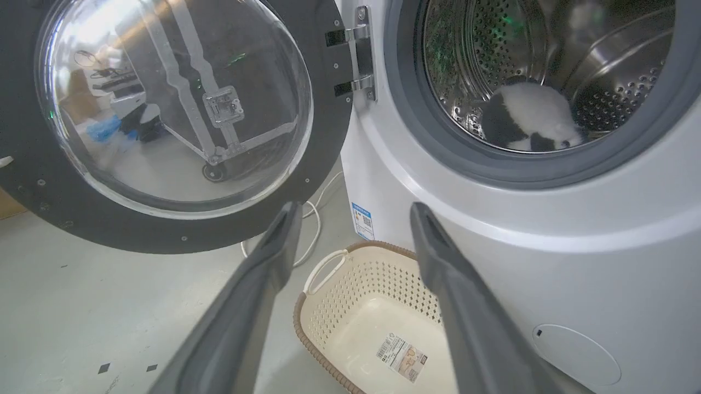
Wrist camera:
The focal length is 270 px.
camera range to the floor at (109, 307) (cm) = 69
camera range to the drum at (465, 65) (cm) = 58
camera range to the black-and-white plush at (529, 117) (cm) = 47
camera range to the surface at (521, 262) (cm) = 37
